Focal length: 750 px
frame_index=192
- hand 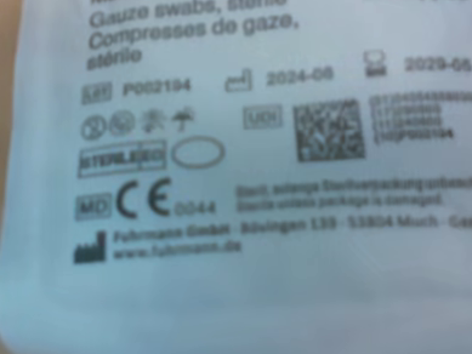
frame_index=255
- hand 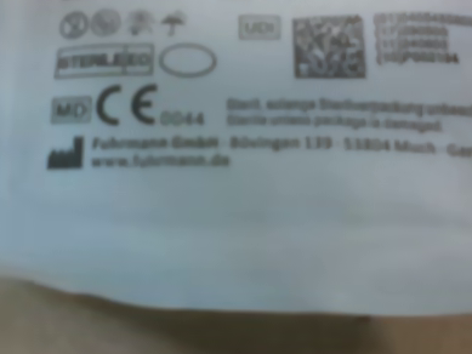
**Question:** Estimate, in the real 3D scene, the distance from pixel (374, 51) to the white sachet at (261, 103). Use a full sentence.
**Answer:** The 3D distance between pixel (374, 51) and the white sachet at (261, 103) comes to 0.015 m.

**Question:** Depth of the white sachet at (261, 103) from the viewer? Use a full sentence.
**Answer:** Seen from the camera, the white sachet at (261, 103) lies at a depth of 0.088 m.

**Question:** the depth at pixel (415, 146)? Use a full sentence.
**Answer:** As far as I can tell, pixel (415, 146) is 0.087 m from the camera.

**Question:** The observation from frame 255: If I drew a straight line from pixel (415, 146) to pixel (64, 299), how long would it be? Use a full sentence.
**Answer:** The Euclidean distance from pixel (415, 146) to pixel (64, 299) measures 0.054 m.

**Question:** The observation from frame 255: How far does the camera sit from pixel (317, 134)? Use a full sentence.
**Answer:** Pixel (317, 134) lies at roughly 0.087 m from the camera.

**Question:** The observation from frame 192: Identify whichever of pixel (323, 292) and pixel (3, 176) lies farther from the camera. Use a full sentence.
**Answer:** Between pixel (323, 292) and pixel (3, 176), the object deeper in the scene is pixel (3, 176).

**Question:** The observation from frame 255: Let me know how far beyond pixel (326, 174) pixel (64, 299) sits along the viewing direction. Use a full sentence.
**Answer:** With pixel (326, 174) set to zero depth, pixel (64, 299) sits at 0.021 m.

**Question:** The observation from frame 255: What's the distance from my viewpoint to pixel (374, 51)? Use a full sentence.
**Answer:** As far as I can tell, pixel (374, 51) is 0.090 m from the camera.

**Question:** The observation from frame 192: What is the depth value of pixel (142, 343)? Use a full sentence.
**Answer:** The estimated depth of pixel (142, 343) from the camera is 0.089 m.

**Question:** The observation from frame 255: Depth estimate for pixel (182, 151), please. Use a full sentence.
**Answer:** Along the camera's viewing axis, pixel (182, 151) is 0.086 m out.

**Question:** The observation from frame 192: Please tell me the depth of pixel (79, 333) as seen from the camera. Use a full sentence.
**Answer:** Pixel (79, 333) lies at roughly 0.090 m from the camera.

